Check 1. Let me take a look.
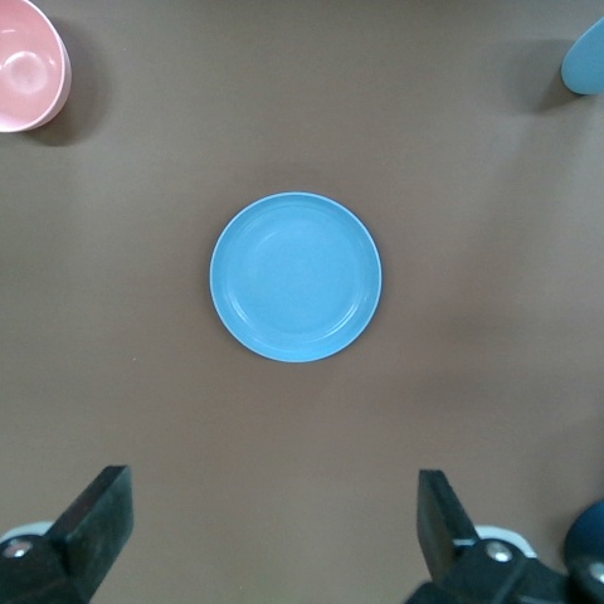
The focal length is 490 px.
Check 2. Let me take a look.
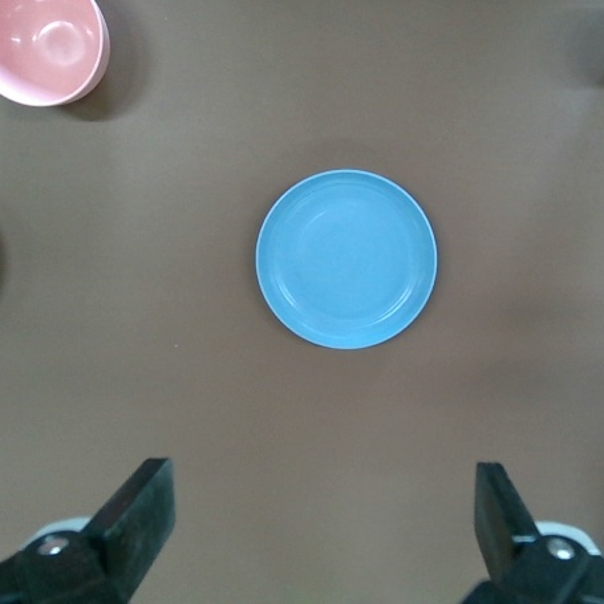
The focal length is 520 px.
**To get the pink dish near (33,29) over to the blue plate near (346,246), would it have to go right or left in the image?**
Right.

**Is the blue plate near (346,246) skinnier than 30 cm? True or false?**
True.

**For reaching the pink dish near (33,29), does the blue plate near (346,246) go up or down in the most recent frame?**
Up.

